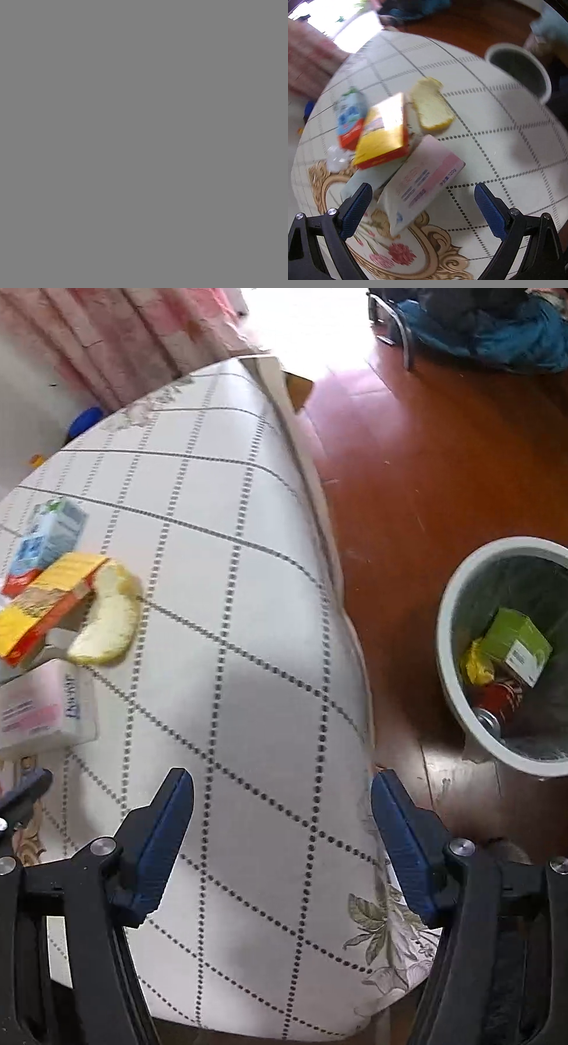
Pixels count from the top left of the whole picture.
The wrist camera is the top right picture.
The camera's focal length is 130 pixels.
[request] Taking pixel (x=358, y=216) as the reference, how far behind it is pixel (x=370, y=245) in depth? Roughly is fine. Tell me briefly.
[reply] The extra depth of pixel (x=370, y=245) over pixel (x=358, y=216) is 3 inches.
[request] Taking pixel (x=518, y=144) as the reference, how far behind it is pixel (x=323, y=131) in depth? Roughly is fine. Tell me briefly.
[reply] The extra depth of pixel (x=323, y=131) over pixel (x=518, y=144) is 3 inches.
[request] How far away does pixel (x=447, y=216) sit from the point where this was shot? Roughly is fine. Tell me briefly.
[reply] Pixel (x=447, y=216) has a depth from the camera of 5 inches.
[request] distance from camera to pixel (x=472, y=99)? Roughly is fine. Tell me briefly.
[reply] Pixel (x=472, y=99) appears at a camera distance of 5 inches.
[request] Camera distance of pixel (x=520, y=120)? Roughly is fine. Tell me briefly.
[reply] The camera sees pixel (x=520, y=120) at a depth of 5 inches.
